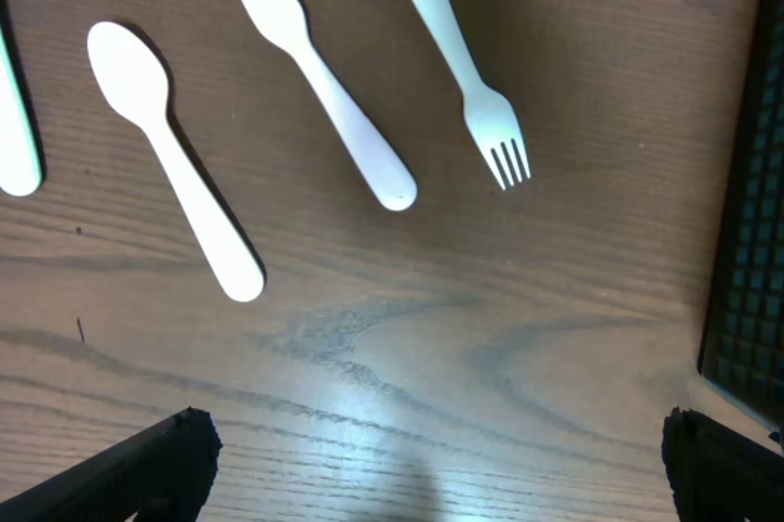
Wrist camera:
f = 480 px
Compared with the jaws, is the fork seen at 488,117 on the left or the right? right
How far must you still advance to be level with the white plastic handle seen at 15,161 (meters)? ~0.179 m
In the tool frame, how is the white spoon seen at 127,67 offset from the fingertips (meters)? left 0.165 m, up 0.056 m, forward 0.205 m
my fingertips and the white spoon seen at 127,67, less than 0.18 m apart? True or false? false
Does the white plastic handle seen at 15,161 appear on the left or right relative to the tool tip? left
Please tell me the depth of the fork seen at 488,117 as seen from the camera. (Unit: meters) ~0.260 m
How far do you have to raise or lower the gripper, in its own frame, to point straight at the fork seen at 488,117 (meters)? up 0.031 m
